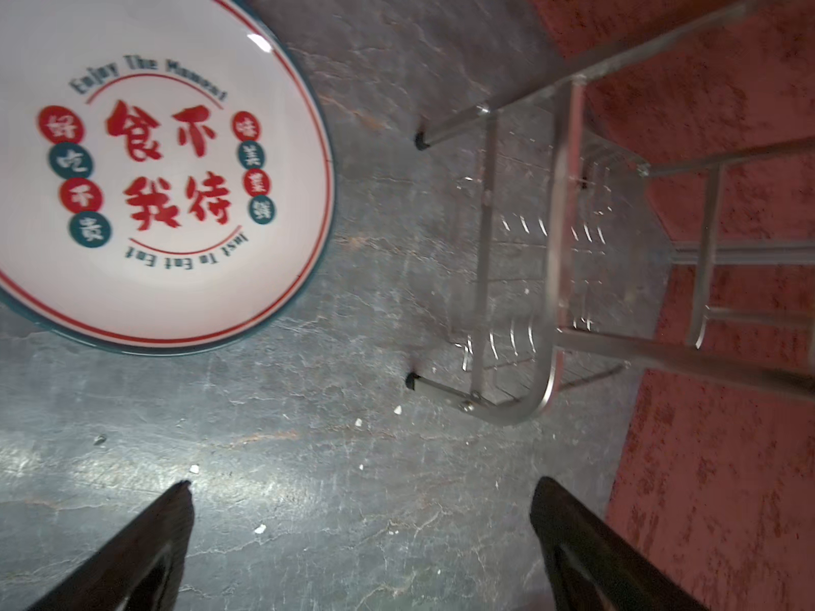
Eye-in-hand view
What left-right shift would put the TCP in line with the top plate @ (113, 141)?
(a) 14 centimetres to the right
(b) 14 centimetres to the left
-> (b)
If the gripper moves 20 centimetres in the direction it points, is it still short of the top plate, or not?
(a) No
(b) Yes
-> (a)
What's the vertical misalignment between the gripper heading and the top plate, seen in the wrist cam?
(a) 8 centimetres down
(b) 8 centimetres up
-> (b)
